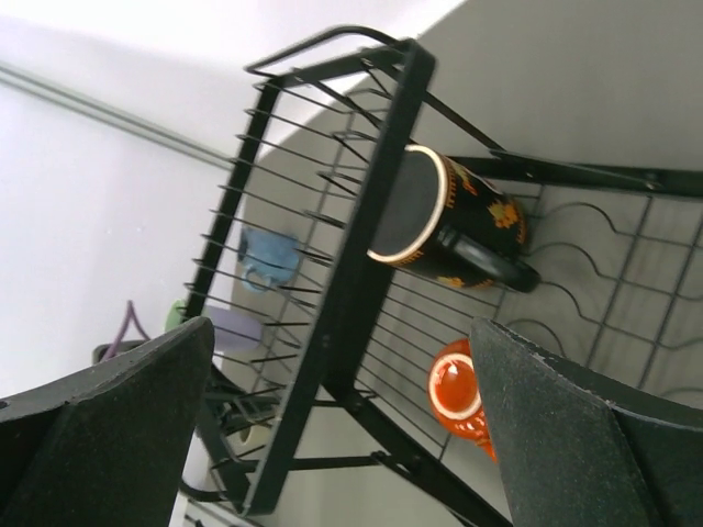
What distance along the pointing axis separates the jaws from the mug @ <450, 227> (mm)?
152 mm.
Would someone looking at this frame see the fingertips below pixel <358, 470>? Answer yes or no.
No.
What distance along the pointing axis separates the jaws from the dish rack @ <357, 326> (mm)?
190 mm.
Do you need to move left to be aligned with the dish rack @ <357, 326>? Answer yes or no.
No.
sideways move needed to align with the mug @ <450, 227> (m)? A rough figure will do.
Right 0.08 m.
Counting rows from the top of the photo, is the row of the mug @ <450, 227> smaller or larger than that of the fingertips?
Smaller.
